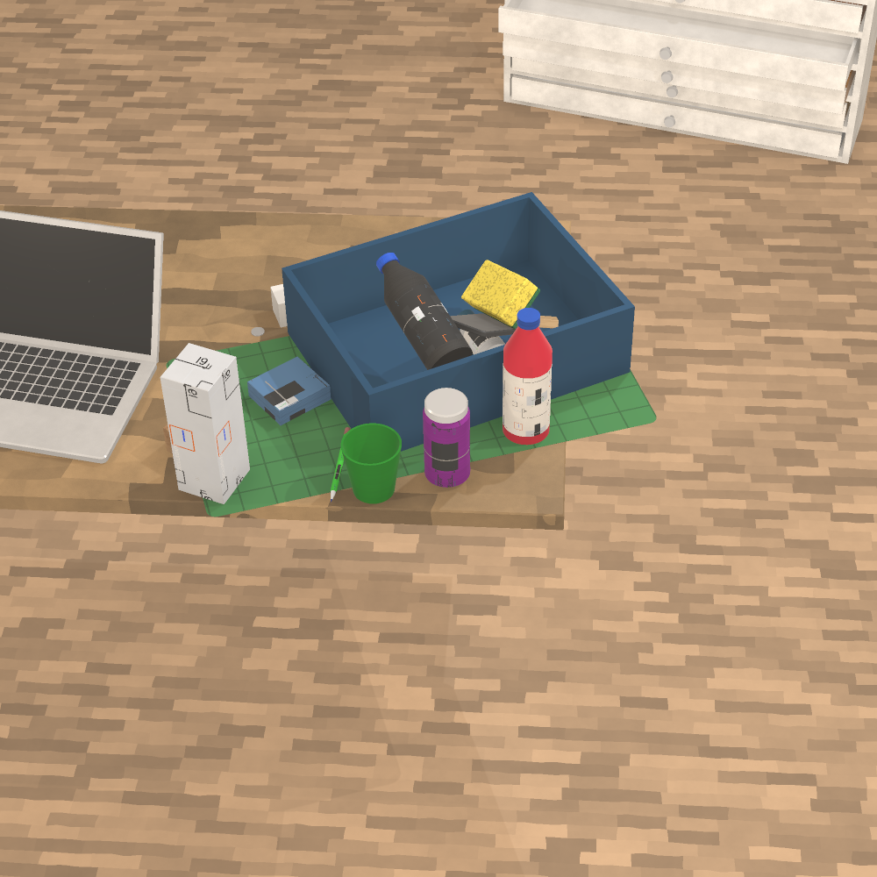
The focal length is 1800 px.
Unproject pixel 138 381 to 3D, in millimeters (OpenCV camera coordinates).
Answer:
(-423, -80, 2532)

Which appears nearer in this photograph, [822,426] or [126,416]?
[126,416]

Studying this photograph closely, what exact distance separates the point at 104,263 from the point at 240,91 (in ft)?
6.838

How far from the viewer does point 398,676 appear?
3.154 metres

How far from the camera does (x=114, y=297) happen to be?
254.7 cm

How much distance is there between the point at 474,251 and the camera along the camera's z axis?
2.672 meters

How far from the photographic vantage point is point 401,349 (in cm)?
258.7

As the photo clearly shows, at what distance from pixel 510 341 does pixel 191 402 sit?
42.4cm

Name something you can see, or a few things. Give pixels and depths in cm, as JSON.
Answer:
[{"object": "jar", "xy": [446, 438], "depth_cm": 231.6}, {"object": "box", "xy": [205, 423], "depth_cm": 227.4}]

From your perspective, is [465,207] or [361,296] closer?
[361,296]

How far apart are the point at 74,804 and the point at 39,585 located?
50.5cm

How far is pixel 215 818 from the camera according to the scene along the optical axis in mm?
2945

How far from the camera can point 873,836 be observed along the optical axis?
9.515 ft

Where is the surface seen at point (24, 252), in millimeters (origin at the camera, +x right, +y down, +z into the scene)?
(-588, -265, 2556)

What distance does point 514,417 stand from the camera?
241.6cm

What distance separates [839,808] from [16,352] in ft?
4.921

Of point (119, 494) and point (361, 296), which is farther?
point (361, 296)

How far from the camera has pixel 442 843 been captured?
290.4 cm
